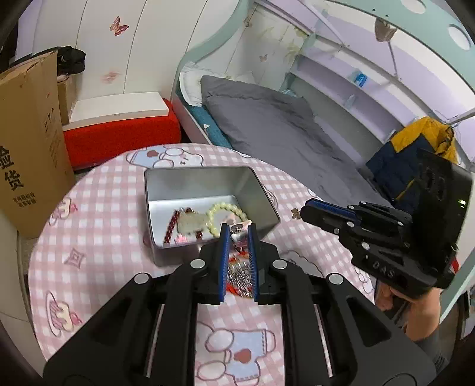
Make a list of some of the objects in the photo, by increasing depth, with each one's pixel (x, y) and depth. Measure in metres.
- gray metal box: [167, 190], 0.227 m
- yellow beaded bracelet: [212, 229], 0.236 m
- gray blanket: [279, 130], 1.053 m
- white pillow: [190, 76], 1.096 m

